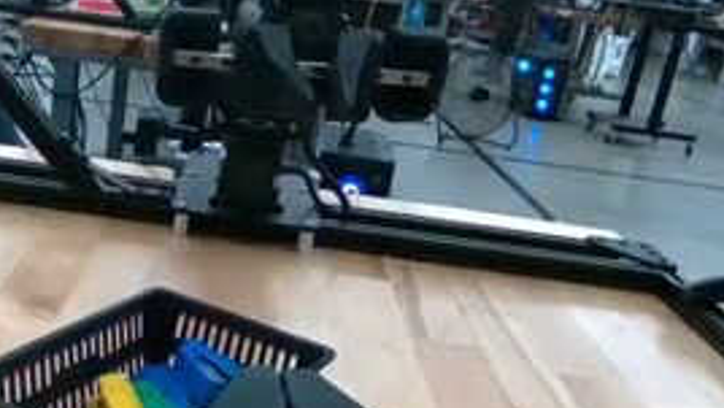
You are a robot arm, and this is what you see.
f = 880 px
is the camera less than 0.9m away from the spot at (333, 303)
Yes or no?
yes
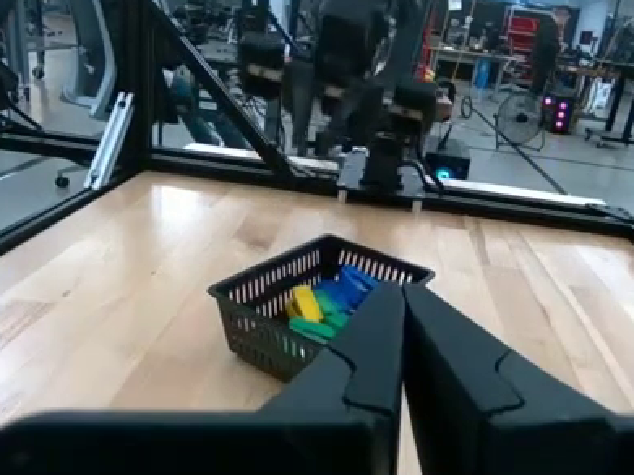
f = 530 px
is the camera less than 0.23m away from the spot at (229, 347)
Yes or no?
no
